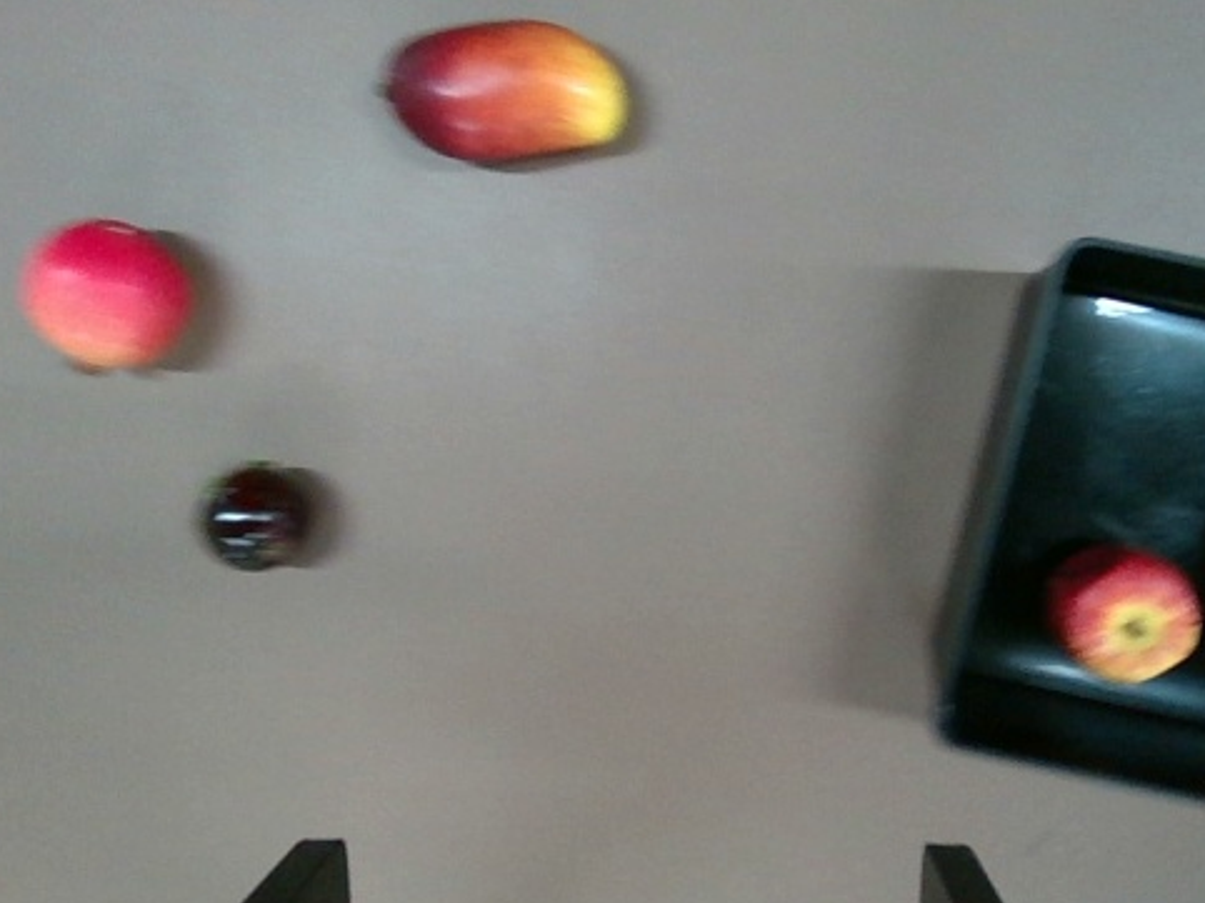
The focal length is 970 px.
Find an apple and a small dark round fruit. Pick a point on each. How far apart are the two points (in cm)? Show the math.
Apple: at (1123, 614), depth ~ 47.9 cm
Small dark round fruit: at (258, 519), depth ~ 54.2 cm
Offset across the image ~ 46.0 cm
Depth offset = 54.2 - 47.9 = 6.3 cm
Straight-line distance = sqrt(offset across the image**2 + depth offset**2) = sqrt(46.0**2 + 6.3**2) = 46.4 cm
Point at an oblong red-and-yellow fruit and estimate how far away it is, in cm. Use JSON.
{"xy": [506, 91], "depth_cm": 47.0}
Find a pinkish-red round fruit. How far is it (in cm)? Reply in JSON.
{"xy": [108, 293], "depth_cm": 50.8}
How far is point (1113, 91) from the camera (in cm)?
48.9
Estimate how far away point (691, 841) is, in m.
0.60
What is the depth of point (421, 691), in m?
0.60
